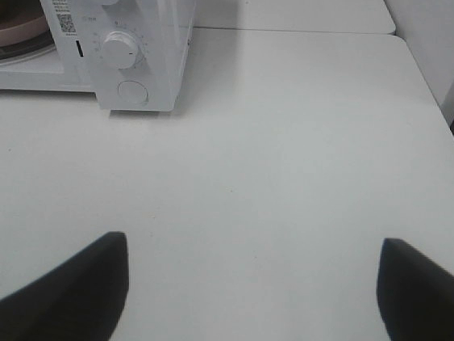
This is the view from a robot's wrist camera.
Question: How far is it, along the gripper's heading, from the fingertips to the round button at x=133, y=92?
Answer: 39.1 cm

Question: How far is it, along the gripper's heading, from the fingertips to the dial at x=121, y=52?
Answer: 35.1 cm

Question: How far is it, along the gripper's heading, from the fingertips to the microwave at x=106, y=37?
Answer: 35.7 cm

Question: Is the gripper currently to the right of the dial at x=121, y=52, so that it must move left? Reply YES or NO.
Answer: YES

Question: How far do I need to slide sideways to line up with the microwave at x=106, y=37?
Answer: 15.6 cm to the left

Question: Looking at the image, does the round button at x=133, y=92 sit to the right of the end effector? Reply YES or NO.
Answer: NO

